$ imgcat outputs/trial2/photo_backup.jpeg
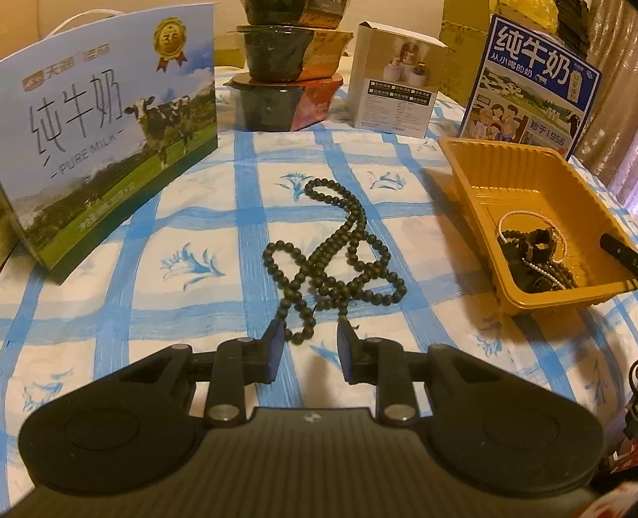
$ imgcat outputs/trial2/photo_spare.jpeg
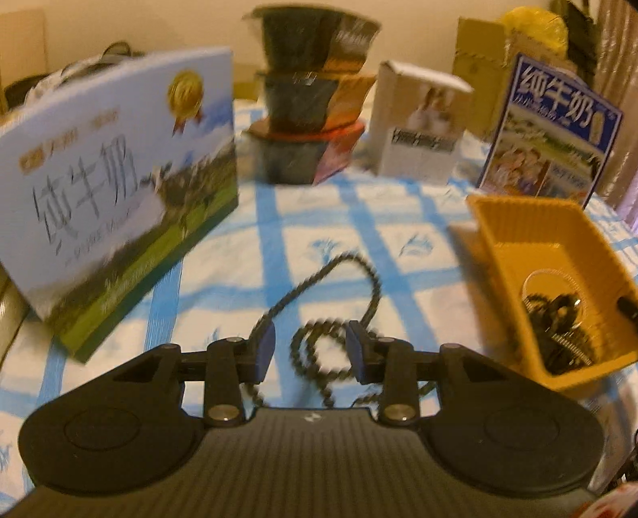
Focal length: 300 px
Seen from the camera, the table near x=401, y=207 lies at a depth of 42.2 centimetres.
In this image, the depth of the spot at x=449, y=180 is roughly 51.7 centimetres.
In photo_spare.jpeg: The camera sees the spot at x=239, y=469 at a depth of 4.3 centimetres.
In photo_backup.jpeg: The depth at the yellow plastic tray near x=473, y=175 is 37.7 centimetres.
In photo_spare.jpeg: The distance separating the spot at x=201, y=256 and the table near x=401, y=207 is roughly 28.2 centimetres.
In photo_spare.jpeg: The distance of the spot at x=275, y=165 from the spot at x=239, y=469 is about 40.5 centimetres.
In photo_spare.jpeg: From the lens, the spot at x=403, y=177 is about 48.3 centimetres away.
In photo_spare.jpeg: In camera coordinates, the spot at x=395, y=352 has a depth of 9.2 centimetres.
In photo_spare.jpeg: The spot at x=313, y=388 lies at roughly 21.7 centimetres from the camera.
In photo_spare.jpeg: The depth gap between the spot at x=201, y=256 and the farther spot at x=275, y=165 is 9.9 centimetres.
